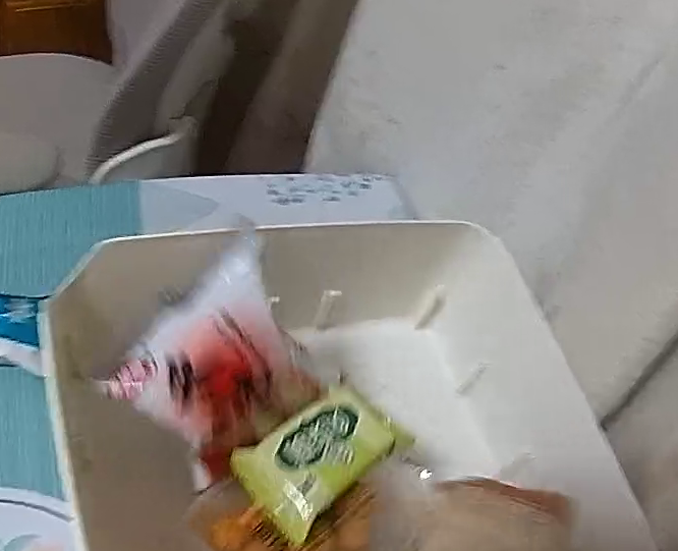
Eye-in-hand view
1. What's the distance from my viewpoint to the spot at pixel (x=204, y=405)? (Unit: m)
0.254 m.
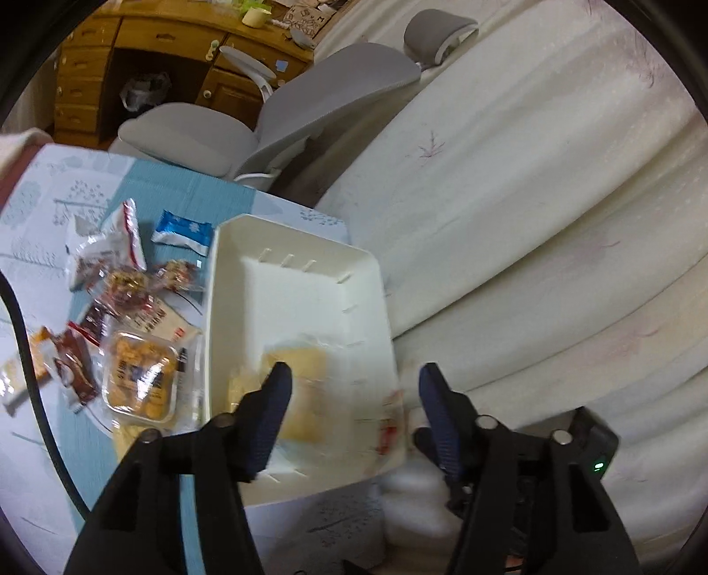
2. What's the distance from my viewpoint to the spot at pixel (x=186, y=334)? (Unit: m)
0.279 m.
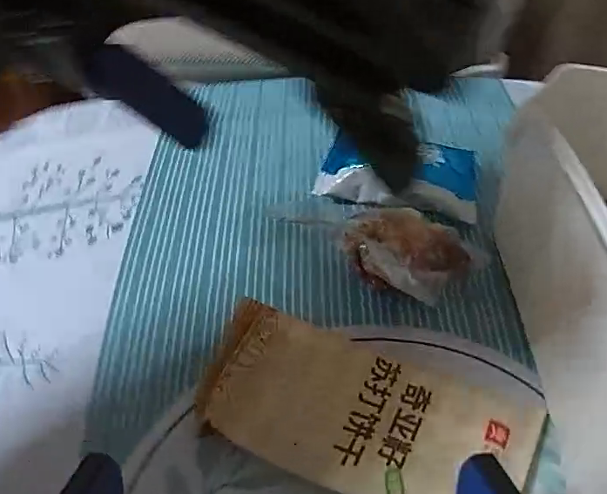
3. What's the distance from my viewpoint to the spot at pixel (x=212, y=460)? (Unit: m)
0.184 m.
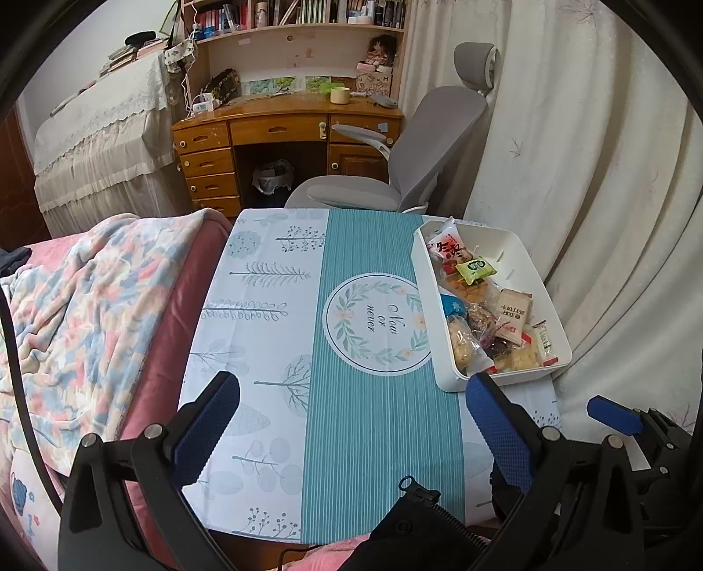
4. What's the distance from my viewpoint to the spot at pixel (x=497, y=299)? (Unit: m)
0.445 m.
